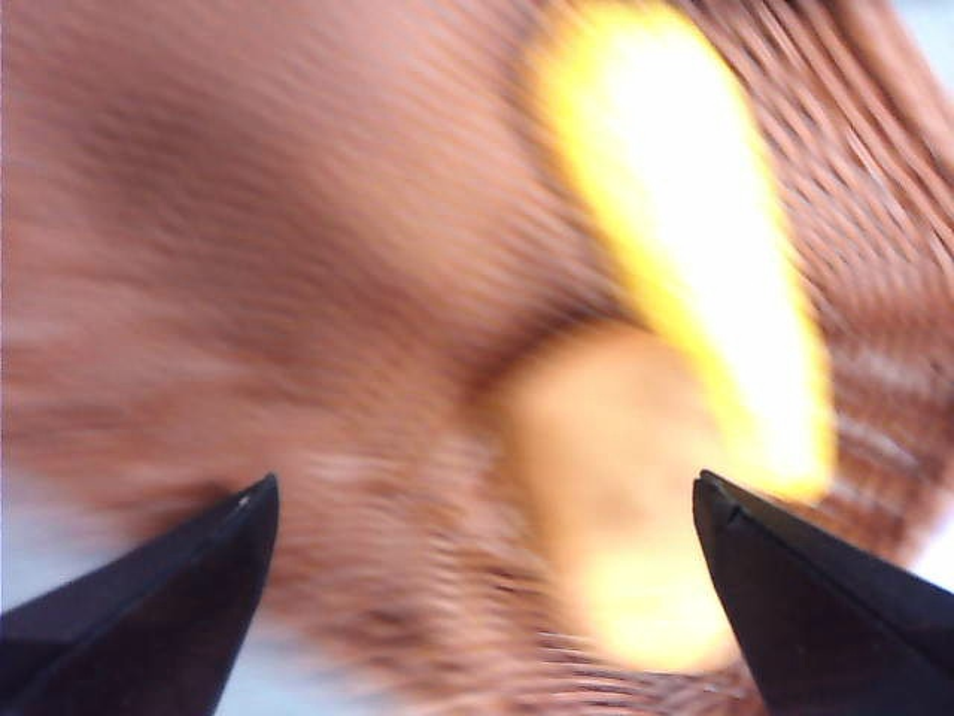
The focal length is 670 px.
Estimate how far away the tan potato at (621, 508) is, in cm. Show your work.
Actual size ~ 6.4 cm
Edges: (541, 540), (730, 466)
Apparent size = sqrt((730 - 541)**2 + (540 - 466)**2) = 203 px
Distance = focal length * actual size / apparent size = 670 * 6.4 / 203 = 21.1 cm
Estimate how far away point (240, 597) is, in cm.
11.2
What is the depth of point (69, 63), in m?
0.17
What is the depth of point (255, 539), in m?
0.12
